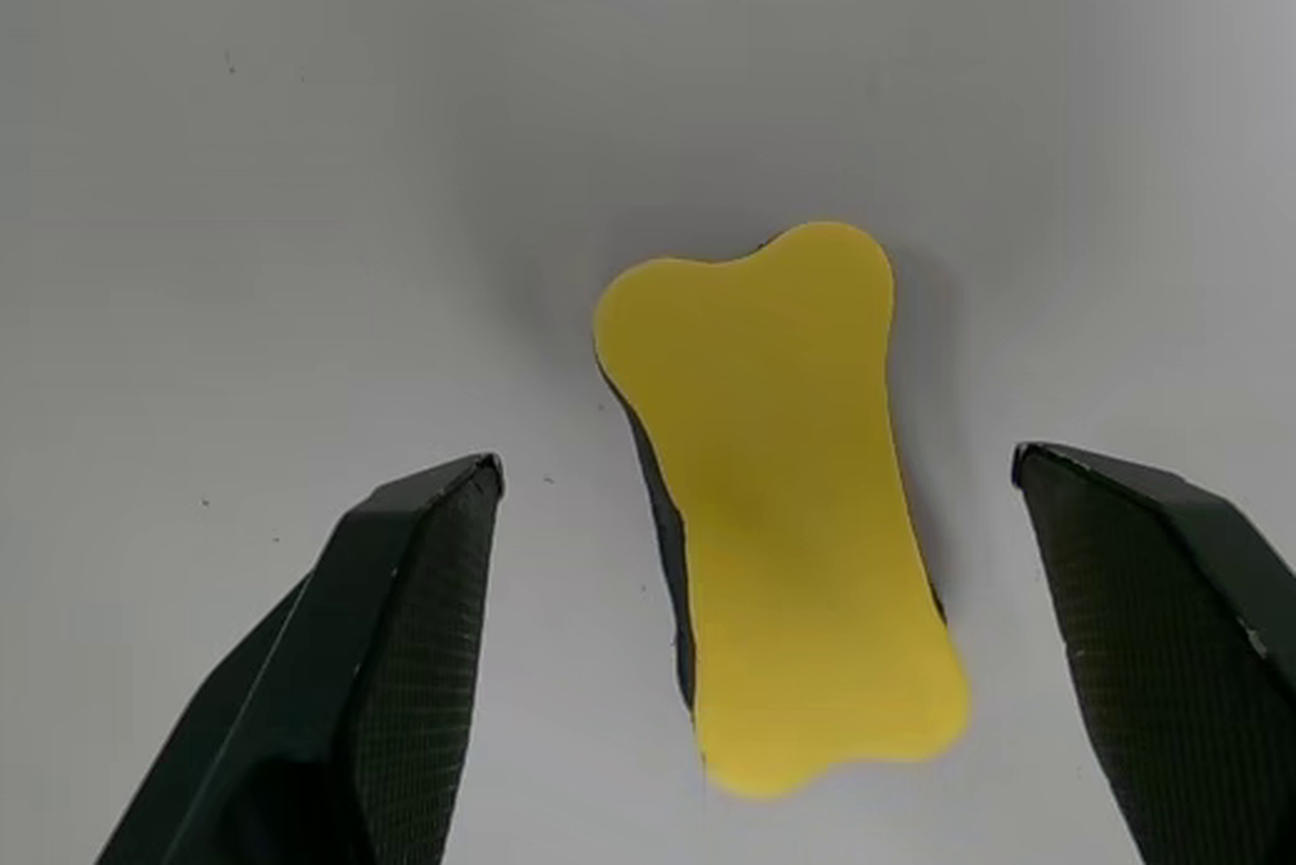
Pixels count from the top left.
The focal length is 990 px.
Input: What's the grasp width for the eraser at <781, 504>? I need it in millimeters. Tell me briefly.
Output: Edge to edge, the eraser at <781, 504> spans 32 mm.
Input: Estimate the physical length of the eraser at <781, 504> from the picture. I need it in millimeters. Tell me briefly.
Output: The longest side of the eraser at <781, 504> is approximately 65 mm.
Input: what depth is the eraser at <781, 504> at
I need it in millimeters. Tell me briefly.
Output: Seen from the camera, the eraser at <781, 504> lies at a depth of 121 mm.
